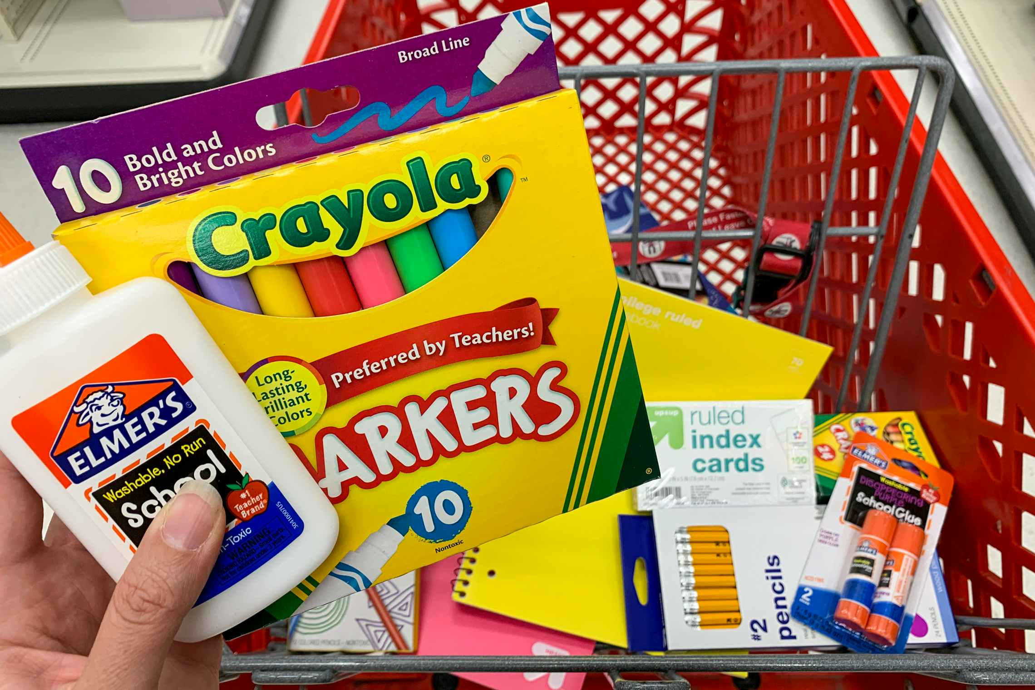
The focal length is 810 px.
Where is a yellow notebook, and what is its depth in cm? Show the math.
Position in the image: (587, 534)
Edges: (515, 618), (745, 320)
Size in pixels = √((745 - 515)² + (618 - 320)²) = 376 px
True size ≈ 25.3 cm
Distance from the camera = focal length · true size / size in pixels = 810 · 25.3 / 376 = 54.5 cm
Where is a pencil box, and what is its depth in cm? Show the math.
Position in the image: (726, 584)
Edges: (624, 579), (953, 622)
Size in pixels = √((953 - 624)² + (622 - 579)²) = 332 px
True size ≈ 21.1 cm
Distance from the camera = focal length · true size / size in pixels = 810 · 21.1 / 332 = 51.5 cm
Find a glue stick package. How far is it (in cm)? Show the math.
Position in the image: (874, 548)
Edges: (845, 643), (903, 451)
Size in pixels = √((903 - 845)² + (643 - 451)²) = 201 px
True size ≈ 12.7 cm
Distance from the camera = focal length · true size / size in pixels = 810 · 12.7 / 201 = 51.2 cm
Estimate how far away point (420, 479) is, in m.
0.400
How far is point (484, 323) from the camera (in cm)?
38.3
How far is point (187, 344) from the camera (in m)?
0.348
